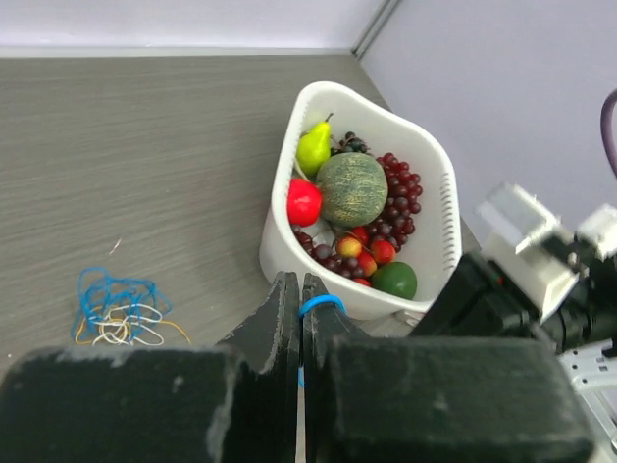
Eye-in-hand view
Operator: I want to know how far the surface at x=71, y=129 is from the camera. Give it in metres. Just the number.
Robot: 0.538
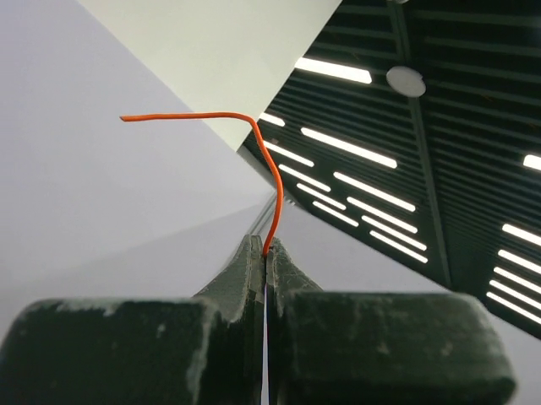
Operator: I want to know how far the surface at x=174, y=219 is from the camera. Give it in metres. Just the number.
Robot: 0.866
